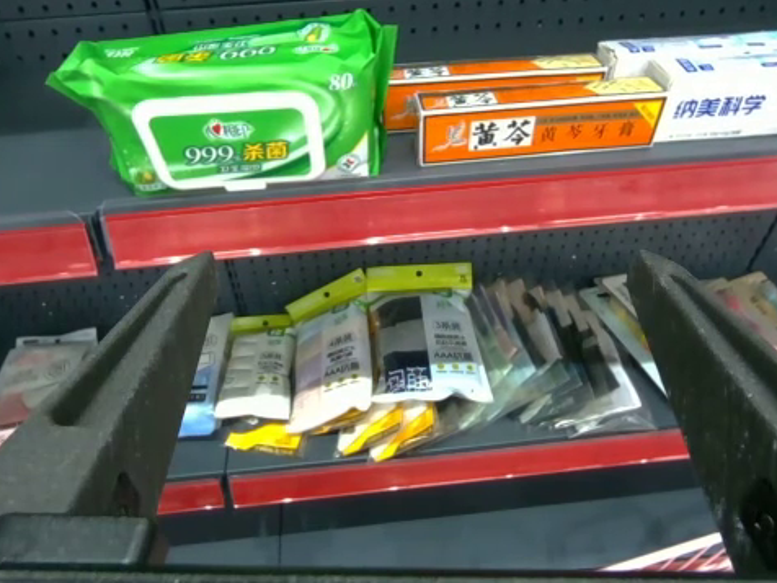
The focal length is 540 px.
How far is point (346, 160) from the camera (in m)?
0.385
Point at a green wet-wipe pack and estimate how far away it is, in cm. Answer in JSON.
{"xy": [237, 108], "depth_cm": 33.5}
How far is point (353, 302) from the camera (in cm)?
75.9
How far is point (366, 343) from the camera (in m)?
0.725
